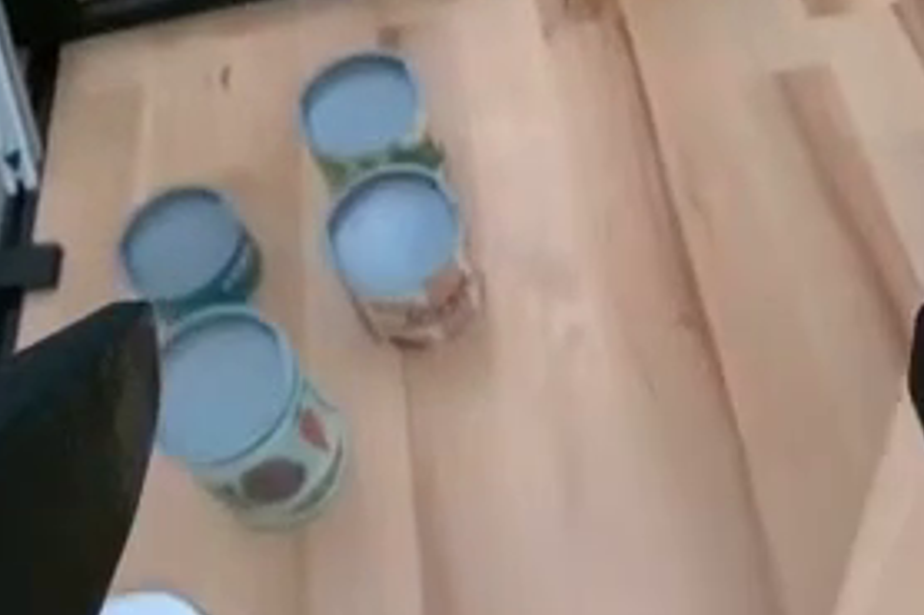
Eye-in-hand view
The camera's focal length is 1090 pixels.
What's the minimum gripper opening that fits around the blue-topped can near (390, 237) (cm)? Leave out the unit.

5.5

Determine the length of the blue-topped can near (390, 237). Answer in cm. Leave out the unit.

8.2

